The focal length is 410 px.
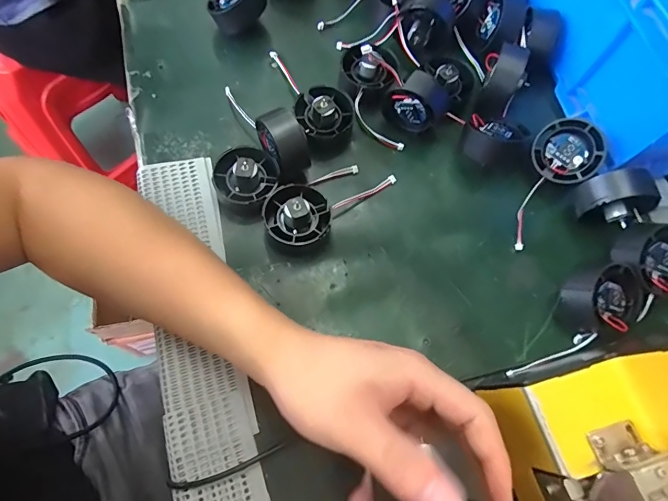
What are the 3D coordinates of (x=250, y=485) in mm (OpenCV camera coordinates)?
(-55, 153, 264)

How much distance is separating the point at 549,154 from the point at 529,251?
8.5 cm

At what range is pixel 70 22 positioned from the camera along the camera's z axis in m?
0.603

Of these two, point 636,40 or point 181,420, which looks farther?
point 636,40

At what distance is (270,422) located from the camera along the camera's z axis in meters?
0.277

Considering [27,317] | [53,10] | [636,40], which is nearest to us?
[636,40]

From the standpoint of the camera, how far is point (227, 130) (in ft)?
1.182

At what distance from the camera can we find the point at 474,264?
1.110 ft

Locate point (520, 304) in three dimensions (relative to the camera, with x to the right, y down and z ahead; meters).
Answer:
(0.145, 0.042, 0.326)

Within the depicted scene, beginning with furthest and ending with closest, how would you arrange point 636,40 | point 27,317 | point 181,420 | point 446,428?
point 27,317 → point 636,40 → point 181,420 → point 446,428

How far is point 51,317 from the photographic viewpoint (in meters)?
1.036

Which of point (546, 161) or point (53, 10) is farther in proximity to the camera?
point (53, 10)

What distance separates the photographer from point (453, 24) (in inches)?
15.18

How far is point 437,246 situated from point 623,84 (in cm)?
19.8

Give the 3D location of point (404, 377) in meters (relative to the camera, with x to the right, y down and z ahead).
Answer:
(0.035, 0.064, 0.210)

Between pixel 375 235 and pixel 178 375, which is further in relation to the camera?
pixel 375 235

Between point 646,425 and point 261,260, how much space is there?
0.825ft

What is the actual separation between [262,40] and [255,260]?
0.224 m

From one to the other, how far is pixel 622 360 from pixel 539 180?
173 millimetres

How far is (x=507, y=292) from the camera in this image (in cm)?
33.0

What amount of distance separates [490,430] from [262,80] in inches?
13.31

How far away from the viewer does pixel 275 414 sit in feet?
0.911

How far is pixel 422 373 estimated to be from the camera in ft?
0.696
